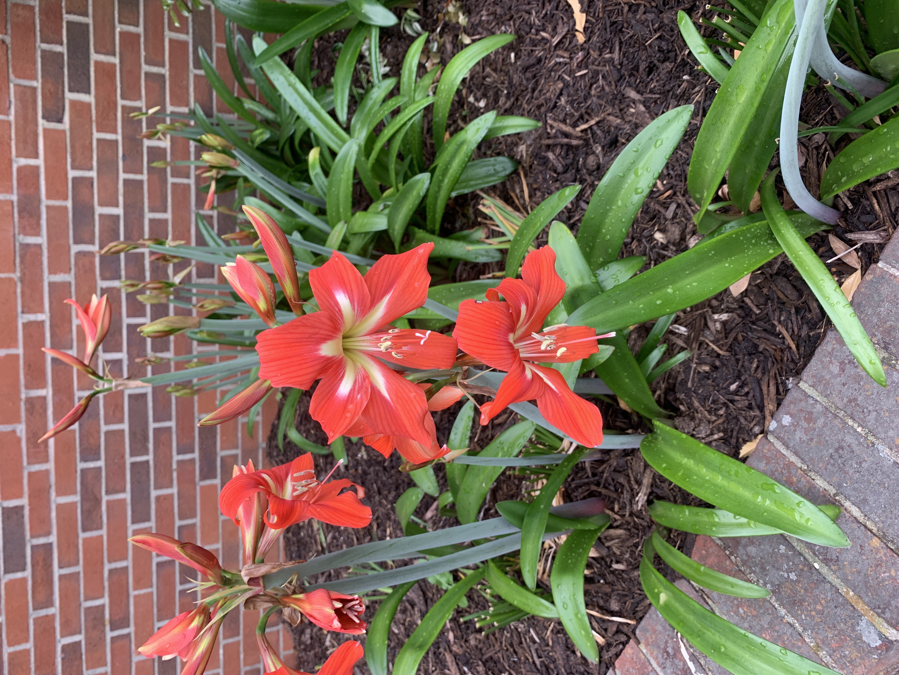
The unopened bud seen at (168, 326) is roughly 1.9 centimeters across.
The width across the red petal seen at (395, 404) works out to 4.1 centimeters.
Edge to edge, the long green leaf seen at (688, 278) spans 4.0 centimeters.
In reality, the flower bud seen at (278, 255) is 1.7 centimeters wide.
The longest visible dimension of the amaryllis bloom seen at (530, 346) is 12.5 centimeters.
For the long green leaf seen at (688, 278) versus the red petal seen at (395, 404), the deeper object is the long green leaf.
